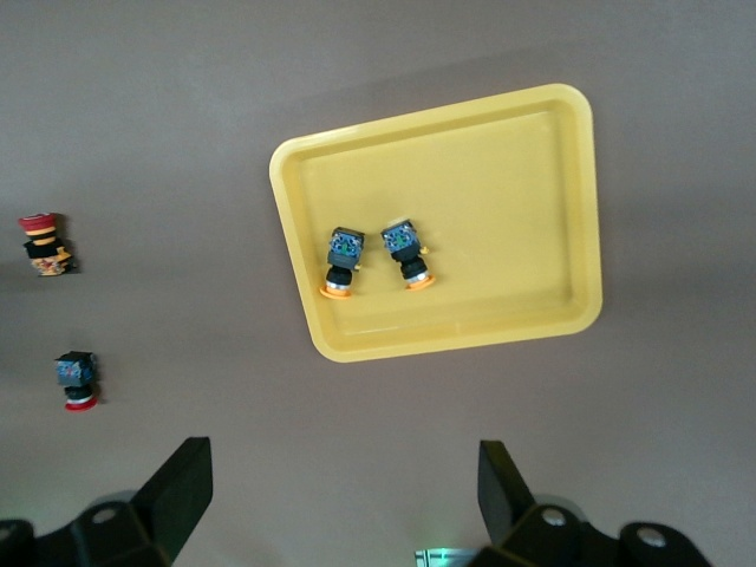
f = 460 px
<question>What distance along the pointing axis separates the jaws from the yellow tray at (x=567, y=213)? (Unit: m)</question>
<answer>0.34 m</answer>
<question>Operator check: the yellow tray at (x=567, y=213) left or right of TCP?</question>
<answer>Right</answer>
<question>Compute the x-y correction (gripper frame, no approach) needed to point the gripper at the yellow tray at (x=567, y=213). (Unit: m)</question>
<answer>0.22 m right, 0.10 m up</answer>
